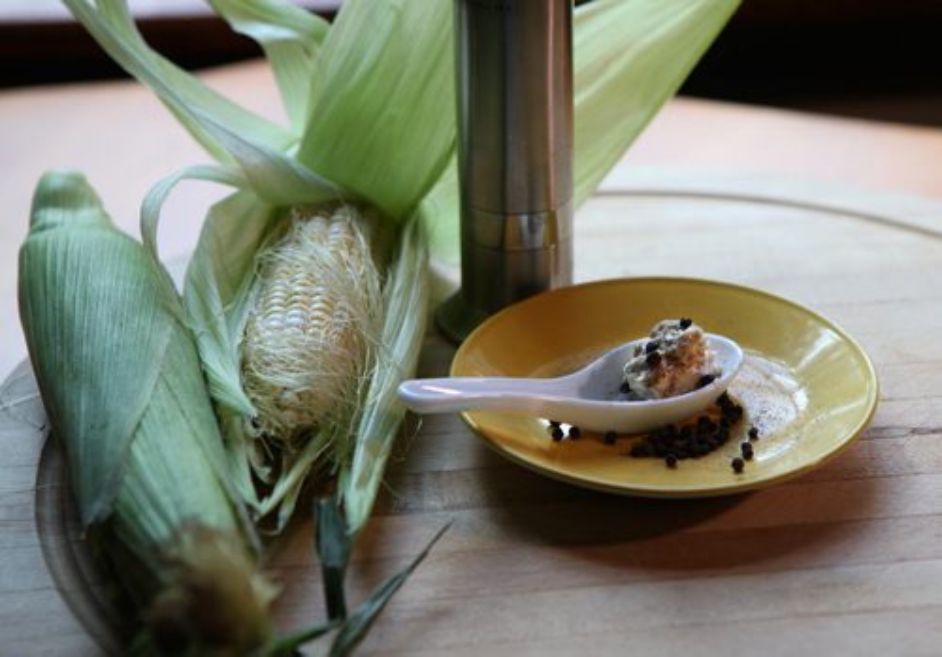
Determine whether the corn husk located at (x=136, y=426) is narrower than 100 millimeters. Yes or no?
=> yes
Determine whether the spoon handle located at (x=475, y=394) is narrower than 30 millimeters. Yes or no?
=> yes
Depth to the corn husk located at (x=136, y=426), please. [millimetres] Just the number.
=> 684
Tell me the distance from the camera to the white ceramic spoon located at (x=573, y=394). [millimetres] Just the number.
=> 747
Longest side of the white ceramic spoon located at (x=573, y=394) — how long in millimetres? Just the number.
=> 128
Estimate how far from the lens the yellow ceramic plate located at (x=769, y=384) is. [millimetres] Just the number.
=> 766
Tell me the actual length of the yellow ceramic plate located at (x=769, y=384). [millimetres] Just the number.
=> 176
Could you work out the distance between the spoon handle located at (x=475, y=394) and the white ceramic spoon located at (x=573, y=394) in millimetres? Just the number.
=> 52
